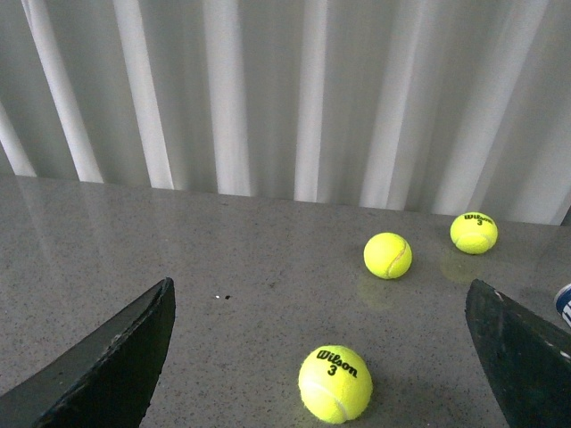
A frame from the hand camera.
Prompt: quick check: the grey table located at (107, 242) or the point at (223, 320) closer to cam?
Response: the point at (223, 320)

